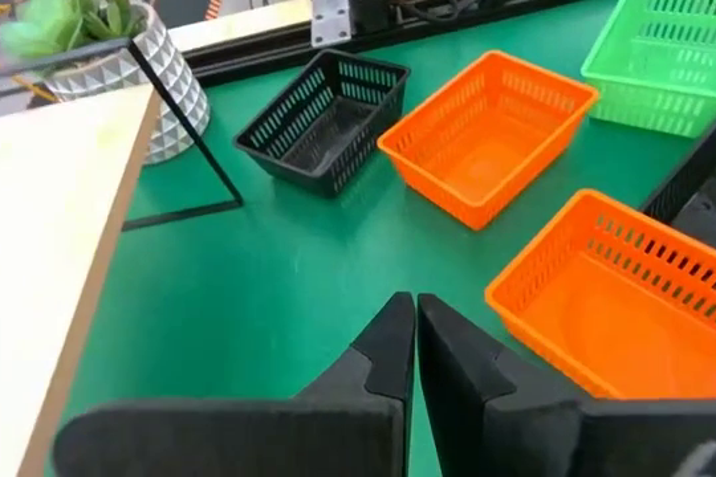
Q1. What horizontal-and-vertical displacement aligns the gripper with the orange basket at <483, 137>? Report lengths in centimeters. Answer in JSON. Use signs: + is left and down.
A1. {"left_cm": -9.3, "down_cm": -0.9}

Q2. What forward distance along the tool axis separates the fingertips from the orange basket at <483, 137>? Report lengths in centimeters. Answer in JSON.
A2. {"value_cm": 33.1}

